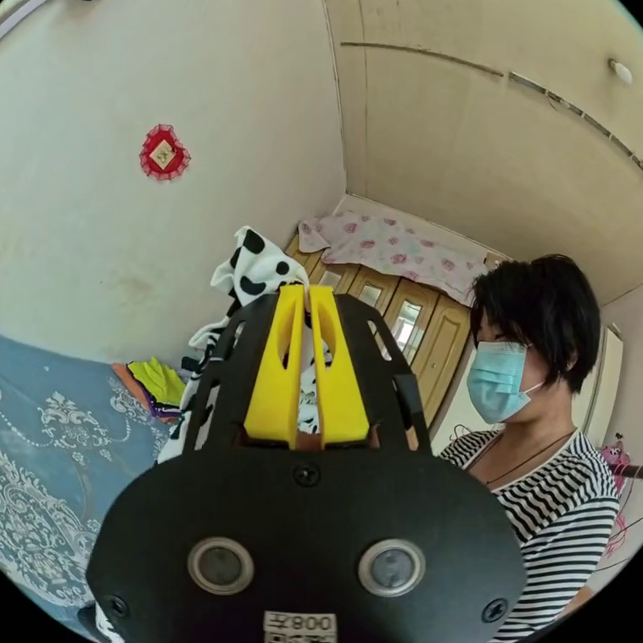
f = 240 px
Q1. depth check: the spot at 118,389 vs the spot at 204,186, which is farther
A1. The spot at 204,186

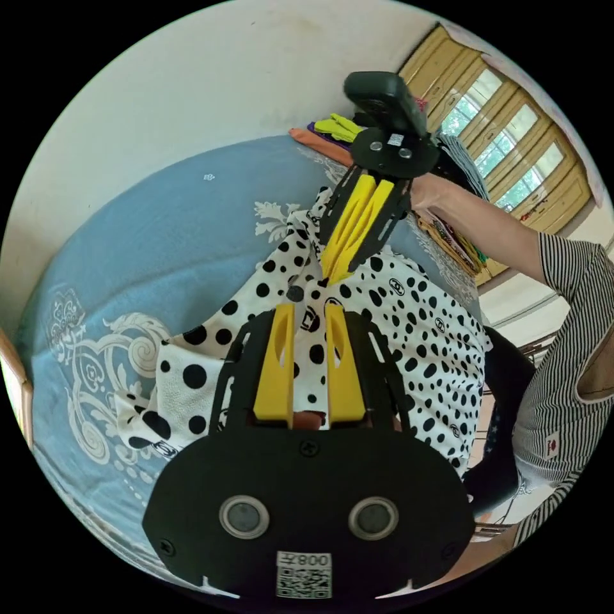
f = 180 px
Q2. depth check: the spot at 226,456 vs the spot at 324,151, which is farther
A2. The spot at 324,151

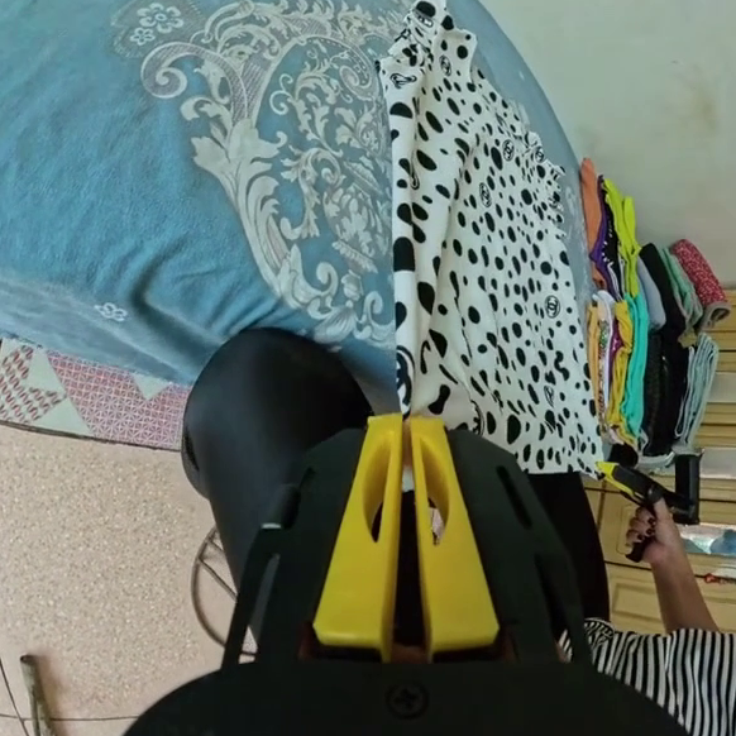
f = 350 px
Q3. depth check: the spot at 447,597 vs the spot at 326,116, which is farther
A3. The spot at 326,116

